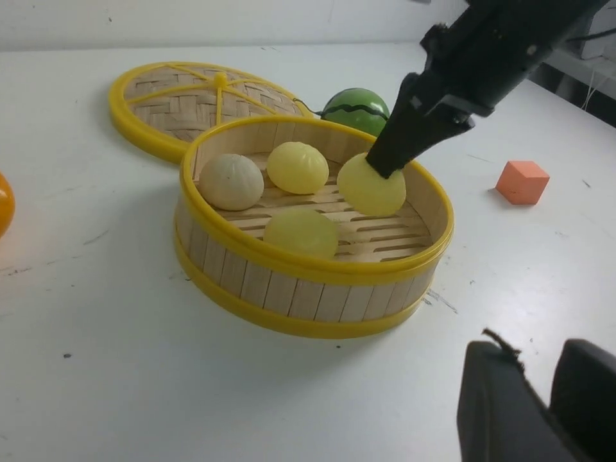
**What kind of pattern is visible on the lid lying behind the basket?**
A woven pattern

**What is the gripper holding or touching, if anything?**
A pale yellow-green rounded piece

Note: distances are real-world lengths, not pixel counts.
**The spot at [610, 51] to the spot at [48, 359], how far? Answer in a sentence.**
A straight line from the spot at [610, 51] to the spot at [48, 359] would be 55.9 inches long.

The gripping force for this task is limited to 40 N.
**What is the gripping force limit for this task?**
40 N

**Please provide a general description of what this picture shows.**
A black robotic gripper reaches into a yellow-rimmed toy steamer basket containing pale, rounded pieces on a white surface, with a lid and a few other objects nearby.

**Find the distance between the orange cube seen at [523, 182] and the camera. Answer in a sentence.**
Looking through the camera, the orange cube seen at [523, 182] is about 24.0 inches away.

